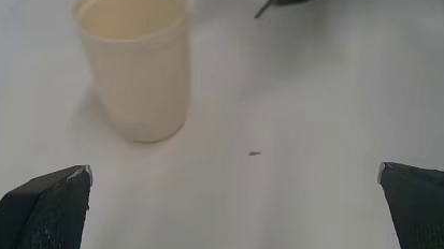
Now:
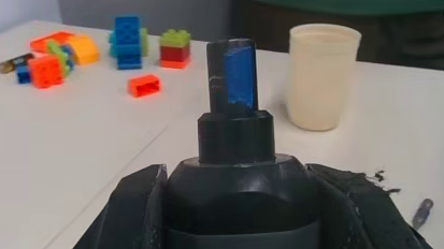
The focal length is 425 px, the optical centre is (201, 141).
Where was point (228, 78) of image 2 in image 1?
moved
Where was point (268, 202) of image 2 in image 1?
moved
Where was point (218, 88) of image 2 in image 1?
moved
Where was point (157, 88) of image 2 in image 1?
out of view
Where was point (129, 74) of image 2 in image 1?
out of view
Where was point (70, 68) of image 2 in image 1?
out of view
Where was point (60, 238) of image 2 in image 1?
[27, 4]
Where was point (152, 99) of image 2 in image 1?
out of view
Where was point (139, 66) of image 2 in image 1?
out of view
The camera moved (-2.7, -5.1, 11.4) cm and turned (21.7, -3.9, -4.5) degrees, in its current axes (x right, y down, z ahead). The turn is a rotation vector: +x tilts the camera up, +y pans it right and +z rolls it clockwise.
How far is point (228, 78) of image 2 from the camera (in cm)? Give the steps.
In image 1: it moved, so can't triangulate
Estimated depth: about 8.2 cm
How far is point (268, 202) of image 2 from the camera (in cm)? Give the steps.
In image 1: it moved, so can't triangulate
Estimated depth: about 7.8 cm
